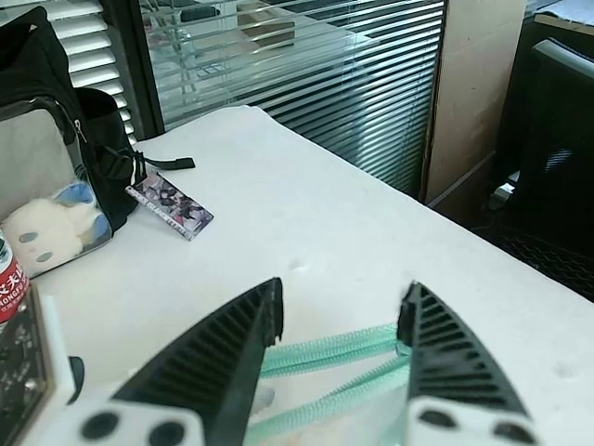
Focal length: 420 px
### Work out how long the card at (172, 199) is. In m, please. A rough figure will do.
about 0.10 metres

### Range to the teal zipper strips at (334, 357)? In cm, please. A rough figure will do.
about 16 centimetres

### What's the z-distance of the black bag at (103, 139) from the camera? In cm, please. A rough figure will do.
about 46 centimetres

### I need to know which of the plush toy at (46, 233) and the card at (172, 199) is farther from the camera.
the card

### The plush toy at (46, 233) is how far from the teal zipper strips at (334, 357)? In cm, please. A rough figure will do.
about 38 centimetres

